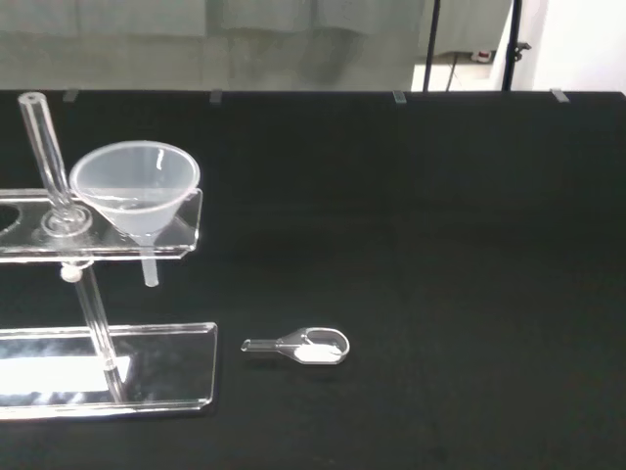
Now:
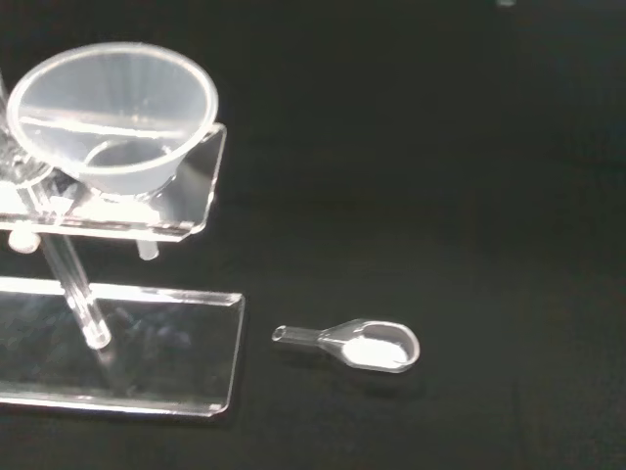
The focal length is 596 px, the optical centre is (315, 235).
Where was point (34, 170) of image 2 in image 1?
[78, 225]
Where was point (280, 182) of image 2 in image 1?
[236, 243]
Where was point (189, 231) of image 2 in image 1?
[185, 250]
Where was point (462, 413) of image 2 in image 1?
[384, 388]
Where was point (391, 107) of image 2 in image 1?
[316, 183]
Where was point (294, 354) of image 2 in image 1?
[258, 361]
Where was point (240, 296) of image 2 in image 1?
[213, 324]
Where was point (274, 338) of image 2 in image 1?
[242, 349]
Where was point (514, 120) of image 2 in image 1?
[409, 187]
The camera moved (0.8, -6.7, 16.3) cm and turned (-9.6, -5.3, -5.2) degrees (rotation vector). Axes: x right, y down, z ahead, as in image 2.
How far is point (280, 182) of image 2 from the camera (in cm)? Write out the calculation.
Match in image 1: (236, 243)
Lens distortion: small
With the camera's turn undone = (236, 243) rotated by (9.6, 5.3, 5.2) degrees = (295, 138)
Parallax in y = 138 − 182 = -44 px
Pixels from centre = 138 − 235 = -97 px
Depth = (focal length × move down − pixels from centre × move ahead) ÷ parallax = (596 × (-6.7) − (-97) × 16.3) ÷ (-44) = (-3993.2 − (-1581.1)) ÷ (-44) = -2412.1 ÷ (-44) = 54.8 cm
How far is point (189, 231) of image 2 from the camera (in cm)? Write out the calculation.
Match in image 1: (185, 250)
Lens distortion: small
With the camera's turn undone = (185, 250) rotated by (9.6, 5.3, 5.2) degrees = (244, 141)
Parallax in y = 141 − 231 = -90 px
Pixels from centre = 141 − 235 = -94 px
Depth = (focal length × move down − pixels from centre × move ahead) ÷ parallax = (596 × (-6.7) − (-94) × 16.3) ÷ (-90) = (-3993.2 − (-1532.2)) ÷ (-90) = -2461 ÷ (-90) = 27.3 cm
